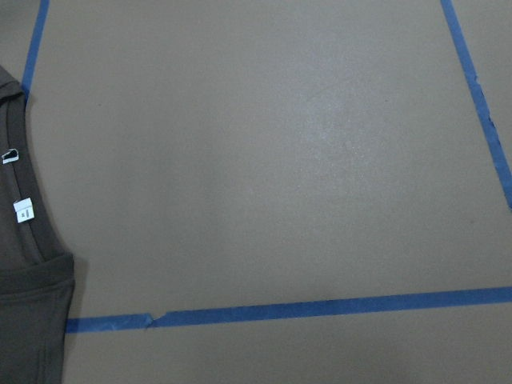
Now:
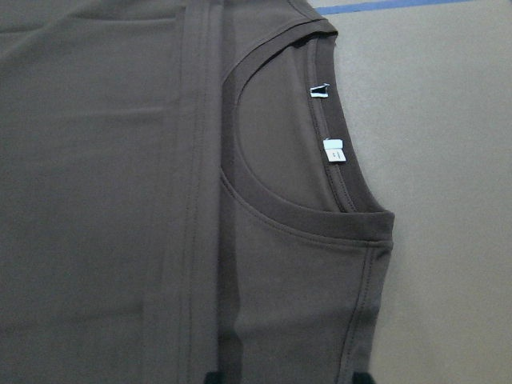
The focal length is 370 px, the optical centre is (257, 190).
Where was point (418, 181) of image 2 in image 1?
out of view
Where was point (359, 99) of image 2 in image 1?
out of view
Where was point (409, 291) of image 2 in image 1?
out of view
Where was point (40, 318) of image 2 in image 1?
out of view
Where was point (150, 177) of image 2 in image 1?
out of view
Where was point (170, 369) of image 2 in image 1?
out of view
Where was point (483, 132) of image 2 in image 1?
out of view
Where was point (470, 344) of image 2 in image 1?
out of view
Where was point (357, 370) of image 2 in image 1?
out of view
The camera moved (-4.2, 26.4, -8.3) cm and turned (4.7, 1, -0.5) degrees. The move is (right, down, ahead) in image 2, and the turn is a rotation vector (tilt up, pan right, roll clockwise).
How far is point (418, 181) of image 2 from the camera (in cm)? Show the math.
In image 1: out of view, so can't triangulate
Depth by eye ≈ 25.1 cm
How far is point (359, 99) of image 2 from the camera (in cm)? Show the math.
In image 1: out of view, so can't triangulate
Depth by eye ≈ 28.6 cm
